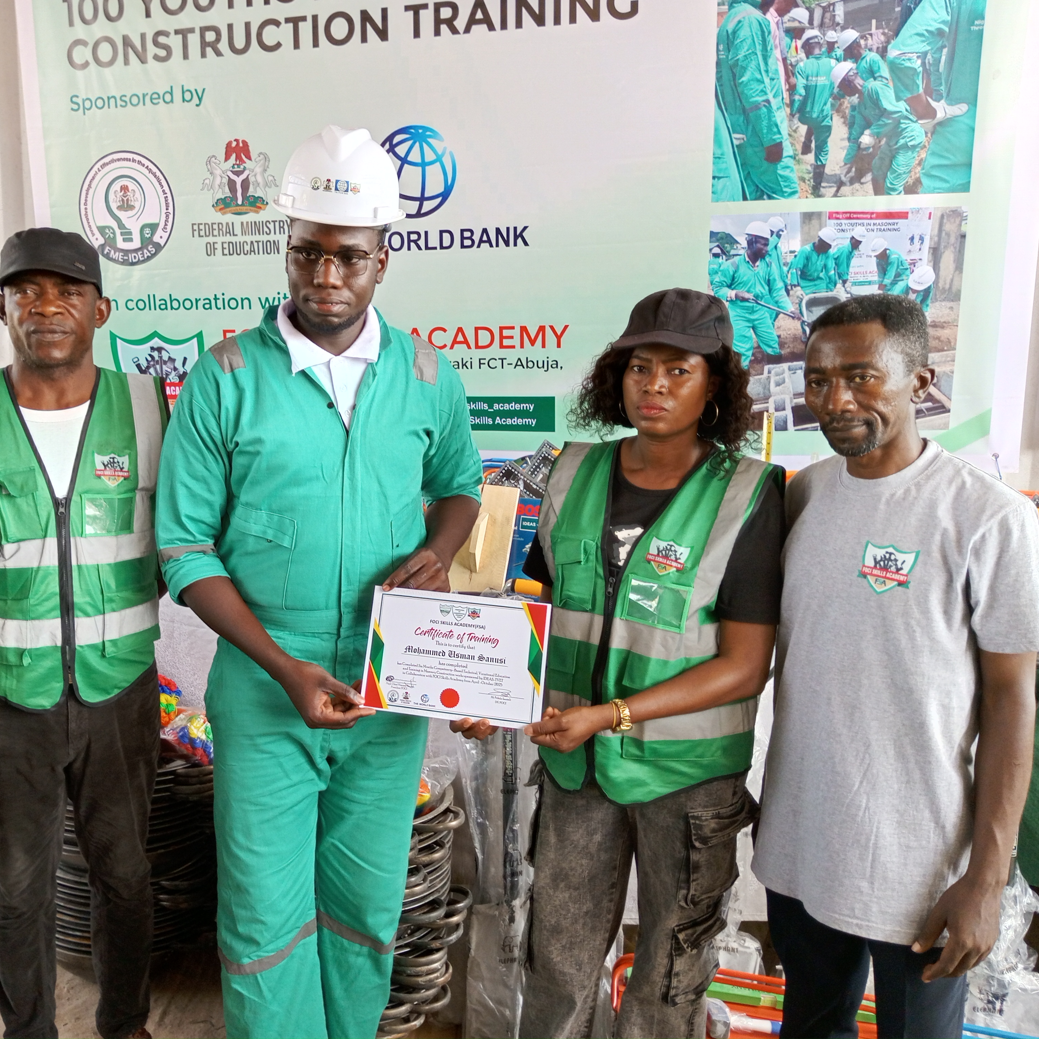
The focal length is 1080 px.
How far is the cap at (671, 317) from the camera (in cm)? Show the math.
Edges: (619, 337), (731, 345)
Real size ≈ 18.7 cm
Size in the image = √((731 − 619)² + (345 − 337)²) = 112 px
Depth = focal length × real size ÷ size in the image = 1080 × 18.7 ÷ 112 = 180.3 cm
